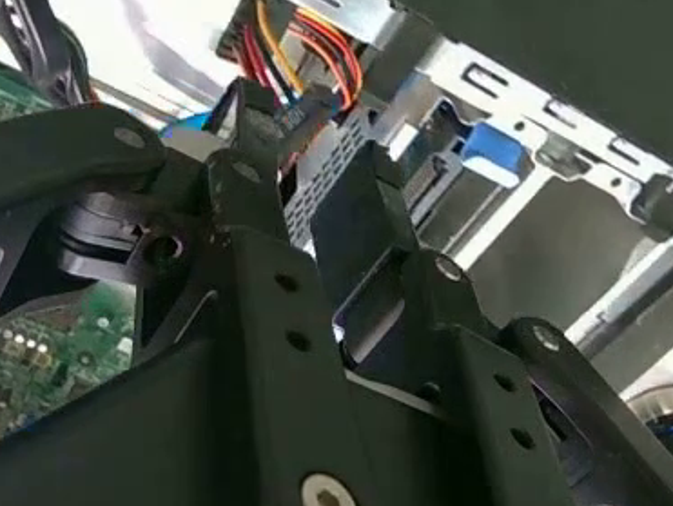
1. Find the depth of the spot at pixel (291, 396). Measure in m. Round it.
0.07m
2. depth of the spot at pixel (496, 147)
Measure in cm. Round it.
20cm
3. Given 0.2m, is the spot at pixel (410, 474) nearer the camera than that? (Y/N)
Y
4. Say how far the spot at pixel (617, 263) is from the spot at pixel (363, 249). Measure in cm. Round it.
13cm
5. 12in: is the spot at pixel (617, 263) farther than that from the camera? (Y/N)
N
